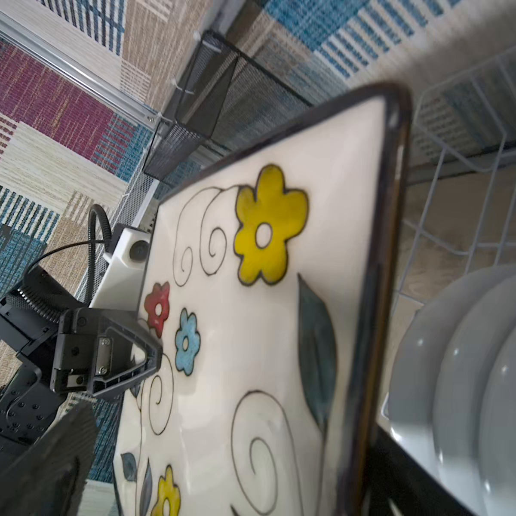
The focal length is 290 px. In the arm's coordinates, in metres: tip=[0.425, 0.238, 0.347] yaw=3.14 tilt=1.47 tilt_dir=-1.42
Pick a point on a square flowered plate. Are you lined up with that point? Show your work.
Square flowered plate: pixel (247, 423)
Spot straight below the gripper: (281, 443)
Offset right in the image ≈ -0.018 m
Offset up in the image ≈ 0.013 m
Image right, in the arm's axes = (cos(yaw), sin(yaw)) = (cos(3.14), sin(3.14)) = (-1.000, 0.002)
Image up, in the arm's axes = (-sin(yaw), cos(yaw)) = (-0.002, -1.000)
Move = offset right · image right + offset up · image up = -0.018 · (-1.000, 0.002) + 0.013 · (-0.002, -1.000) = (0.018, -0.013) m
Goal = tip + move = (0.425, 0.238) + (0.018, -0.013) = (0.443, 0.225) m
Distance to move = √(0.018² + (-0.013)²) = 0.022 m
Lined up (within 0.02 m)? 0.022 ≥ 0.02, so no
